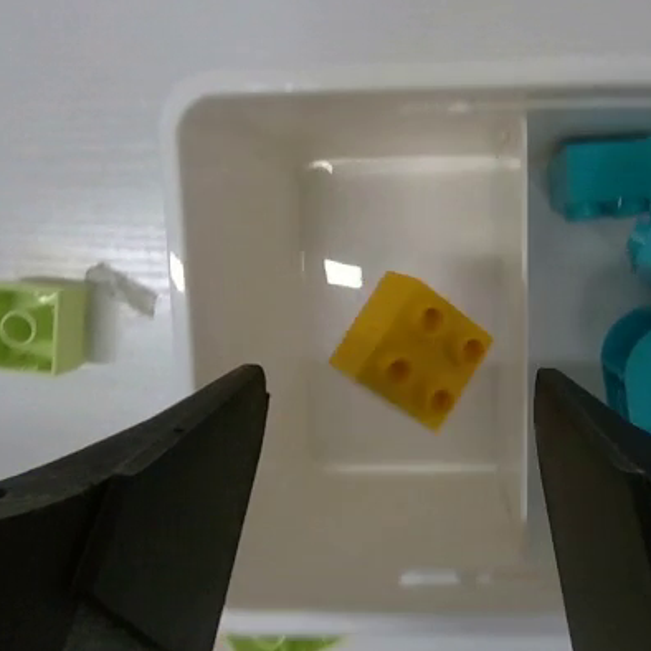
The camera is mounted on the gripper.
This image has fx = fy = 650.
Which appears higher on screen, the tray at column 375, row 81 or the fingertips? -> The tray at column 375, row 81.
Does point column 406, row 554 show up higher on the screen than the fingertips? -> No.
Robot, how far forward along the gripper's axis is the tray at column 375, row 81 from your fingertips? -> 0.05 m.
